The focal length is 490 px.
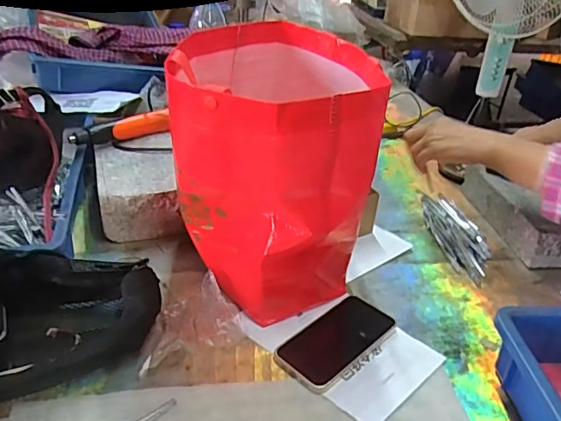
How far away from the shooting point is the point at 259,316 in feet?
1.91

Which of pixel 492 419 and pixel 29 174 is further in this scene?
pixel 29 174

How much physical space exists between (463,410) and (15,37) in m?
0.90

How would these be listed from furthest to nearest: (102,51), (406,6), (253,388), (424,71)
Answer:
(424,71)
(406,6)
(102,51)
(253,388)

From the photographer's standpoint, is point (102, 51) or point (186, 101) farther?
point (102, 51)

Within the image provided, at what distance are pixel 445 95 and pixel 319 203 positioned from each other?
175.4cm

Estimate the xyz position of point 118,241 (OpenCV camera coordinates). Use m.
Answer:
(-0.227, 0.044, 0.686)

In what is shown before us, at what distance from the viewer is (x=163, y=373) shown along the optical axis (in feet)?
1.70

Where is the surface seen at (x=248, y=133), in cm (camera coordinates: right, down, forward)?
(-3.0, -7.0, 45.2)

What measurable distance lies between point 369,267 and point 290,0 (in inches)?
36.56

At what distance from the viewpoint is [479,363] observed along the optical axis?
556 mm

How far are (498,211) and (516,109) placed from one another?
181.7cm

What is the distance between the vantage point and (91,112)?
33.18 inches

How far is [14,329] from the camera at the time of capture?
0.52 m

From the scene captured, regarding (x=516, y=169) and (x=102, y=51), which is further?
(x=102, y=51)

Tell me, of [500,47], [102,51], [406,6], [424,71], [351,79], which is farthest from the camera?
[424,71]

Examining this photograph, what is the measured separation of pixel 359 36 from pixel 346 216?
943mm

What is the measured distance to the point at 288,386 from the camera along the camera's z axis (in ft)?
1.67

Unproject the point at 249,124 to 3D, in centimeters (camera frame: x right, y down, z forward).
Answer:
(-2.8, -7.8, 44.5)

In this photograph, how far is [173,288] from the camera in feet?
2.04

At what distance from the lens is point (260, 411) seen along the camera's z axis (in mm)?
485

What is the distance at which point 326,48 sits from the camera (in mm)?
600

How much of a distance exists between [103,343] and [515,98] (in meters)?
2.33
